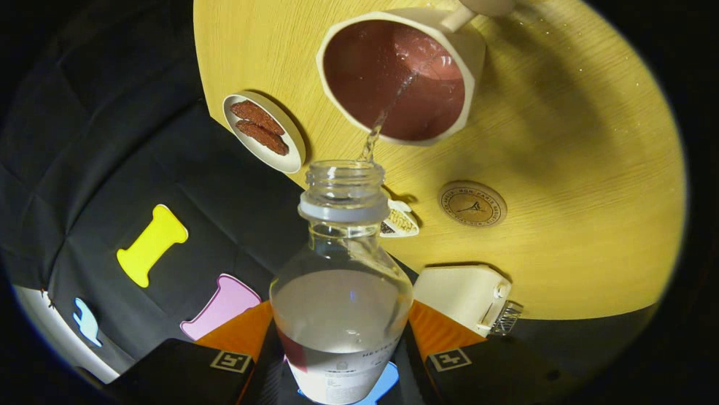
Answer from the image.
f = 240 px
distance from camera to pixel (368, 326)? ~8.1 cm
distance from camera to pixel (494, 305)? ~32.8 cm
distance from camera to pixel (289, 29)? ~19.9 cm
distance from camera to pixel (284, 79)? ~28.8 cm
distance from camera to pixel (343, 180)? ~8.4 cm
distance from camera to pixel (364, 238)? ~9.0 cm
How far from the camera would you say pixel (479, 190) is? ~27.6 cm
